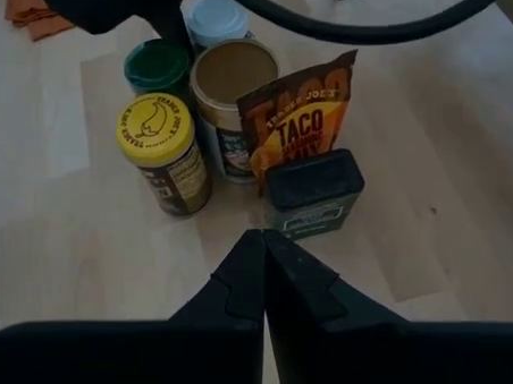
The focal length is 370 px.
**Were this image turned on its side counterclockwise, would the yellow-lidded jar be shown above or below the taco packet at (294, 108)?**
below

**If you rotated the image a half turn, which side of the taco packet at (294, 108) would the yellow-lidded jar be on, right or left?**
right

